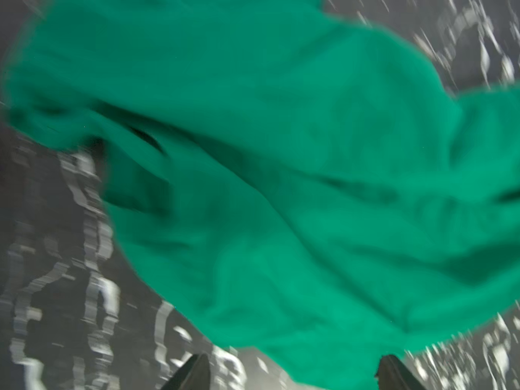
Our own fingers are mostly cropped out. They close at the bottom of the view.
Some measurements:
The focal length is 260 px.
### I need to line up with the cloth at (340, 210). How far sideways? Answer in a sentence.
The lateral shift required before the jaws line up with the cloth at (340, 210) is 3.7 cm right.

### Would the cloth at (340, 210) remain out ahead of the end effector after it moves 5 cm forward? (yes/no)
yes

